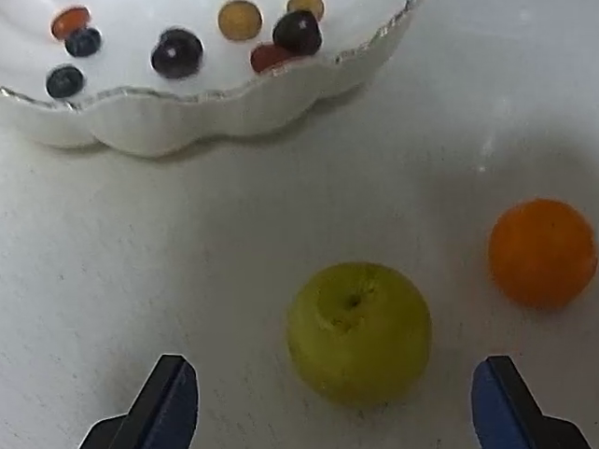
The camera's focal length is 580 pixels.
If the photo were rotated 180 degrees, which side would the orange at x=545, y=257 end up on, left or right? Format: JSON
=> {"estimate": "left"}
If you trim the photo inward from its left edge, which gets cut off first, the green apple at x=358, y=320 or the orange at x=545, y=257? Format: JSON
=> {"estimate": "the green apple"}
